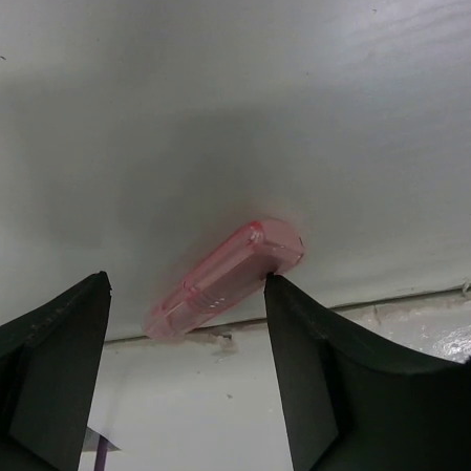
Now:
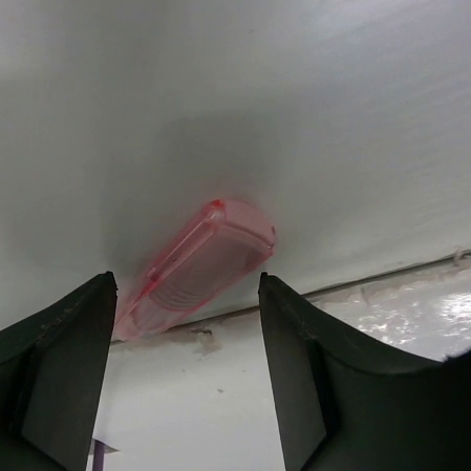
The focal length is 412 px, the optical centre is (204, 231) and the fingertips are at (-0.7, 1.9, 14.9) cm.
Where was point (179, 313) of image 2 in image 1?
[207, 317]
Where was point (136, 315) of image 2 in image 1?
[173, 317]
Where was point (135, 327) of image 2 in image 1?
[170, 328]
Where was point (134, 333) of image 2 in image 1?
[167, 332]
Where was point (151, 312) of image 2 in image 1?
[187, 315]
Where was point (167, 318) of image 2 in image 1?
[196, 321]
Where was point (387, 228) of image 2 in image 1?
[404, 254]
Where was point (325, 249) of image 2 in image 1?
[345, 267]
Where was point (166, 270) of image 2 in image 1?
[204, 280]
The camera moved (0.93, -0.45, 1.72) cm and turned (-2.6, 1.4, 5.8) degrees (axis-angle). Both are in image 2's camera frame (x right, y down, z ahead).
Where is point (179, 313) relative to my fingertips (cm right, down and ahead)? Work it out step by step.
In image 1: (207, 317)
Lens distortion: small
With the camera's turn undone = (207, 317) rotated by (2.6, -1.4, -5.8) degrees = (205, 297)
Disparity in x = 205 - 179 = 26 px
Pixels from centre = 205 - 204 = 1 px
Depth = (focal length · move right - pixels from centre · move ahead) / disparity = (412 · 0.93 - 1 · 1.72) / 26 = (383.16 - 1.72) / 26 = 381.44 / 26 = 14.7 cm
Right of the camera = (x - centre x) · depth / focal length = (179 - 204) · 14.7 / 412 = -0.9 cm
Down from the camera = (y - centre y) · depth / focal length = (313 - 231) · 14.7 / 412 = 2.9 cm
Offset = (right, down, depth) - fingertips = (-0.9, 2.9, 14.7) - (-0.7, 1.9, 14.9) = (-0.2, 1.0, -0.2) cm
Between the fingers? yes
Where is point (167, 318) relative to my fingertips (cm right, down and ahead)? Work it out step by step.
In image 1: (196, 321)
Lens distortion: small
With the camera's turn undone = (196, 321) rotated by (2.6, -1.4, -5.8) degrees = (194, 303)
Disparity in x = 194 - 167 = 27 px
Pixels from centre = 194 - 204 = -10 px
Depth = (focal length · move right - pixels from centre · move ahead) / disparity = (412 · 0.93 - (-10) · 1.72) / 27 = (383.16 - (-17.2)) / 27 = 400.36 / 27 = 14.8 cm
Right of the camera = (x - centre x) · depth / focal length = (167 - 204) · 14.8 / 412 = -1.3 cm
Down from the camera = (y - centre y) · depth / focal length = (318 - 231) · 14.8 / 412 = 3.1 cm
Offset = (right, down, depth) - fingertips = (-1.3, 3.1, 14.8) - (-0.7, 1.9, 14.9) = (-0.6, 1.2, -0.1) cm
Between the fingers? yes
